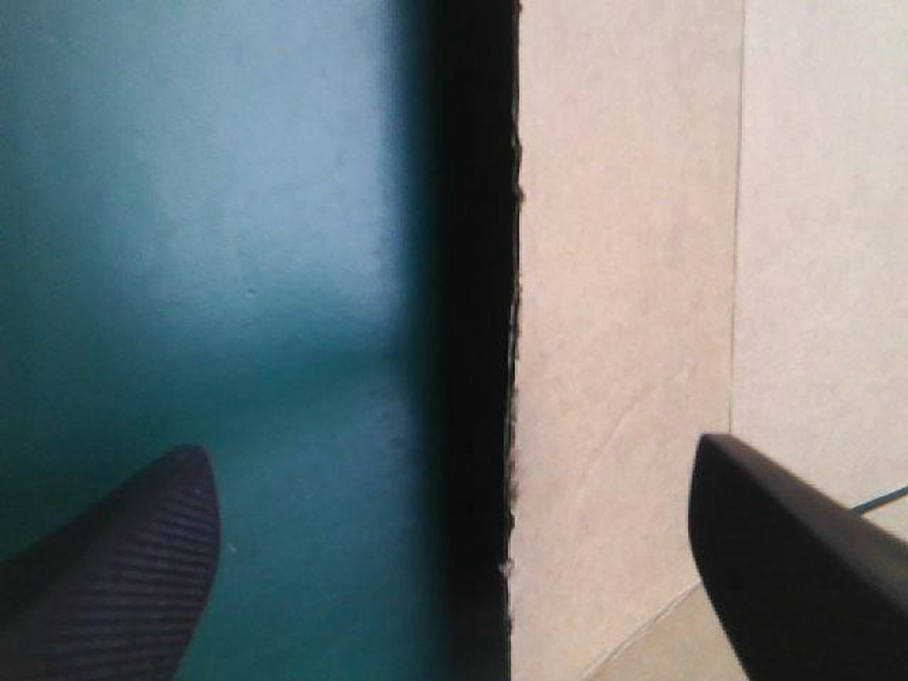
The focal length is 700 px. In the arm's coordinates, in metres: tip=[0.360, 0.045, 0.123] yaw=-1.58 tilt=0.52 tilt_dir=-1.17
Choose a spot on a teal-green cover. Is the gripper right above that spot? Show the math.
Teal-green cover: at (214, 213)
Where the gripper would land: (367, 420)
Gap right in the image ≈ -0.028 m
Gap up in the image ≈ 0.047 m
Image right, in the arm's axes = (cos(yaw), sin(yaw)) = (cos(-1.58), sin(-1.58)) = (-0.009, -1.000)
Image up, in the arm's axes = (-sin(yaw), cos(yaw)) = (1.000, -0.009)
Move = gap right × image right + gap up × image up = -0.028 × (-0.009, -1.000) + 0.047 × (1.000, -0.009) = (0.047, 0.028) m
New position = tip + move = (0.360, 0.045) + (0.047, 0.028) = (0.407, 0.073) m
Length of the move = √(0.047² + 0.028²) = 0.055 m
Lined up (within 0.02 m)? 0.055 ≥ 0.02, so no
